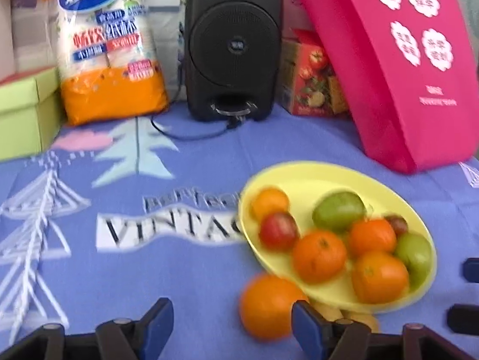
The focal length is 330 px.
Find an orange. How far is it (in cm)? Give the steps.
Pixel: (266, 302)
Opposite edges: (254, 336), (284, 278)
Size in the image = √((284 − 254)² + (336 − 278)²) = 65 px
Physical size ≈ 4.2 cm
Depth = focal length × physical size ÷ size in the image = 330 × 4.2 ÷ 65 = 21.3 cm
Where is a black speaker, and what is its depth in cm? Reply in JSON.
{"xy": [232, 35], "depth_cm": 37.0}
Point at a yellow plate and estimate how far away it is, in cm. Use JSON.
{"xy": [306, 181], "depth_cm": 34.8}
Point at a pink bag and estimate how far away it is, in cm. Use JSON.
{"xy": [381, 5], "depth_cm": 36.3}
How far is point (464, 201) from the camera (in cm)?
36.7
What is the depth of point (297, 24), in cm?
47.2
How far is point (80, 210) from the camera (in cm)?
28.6
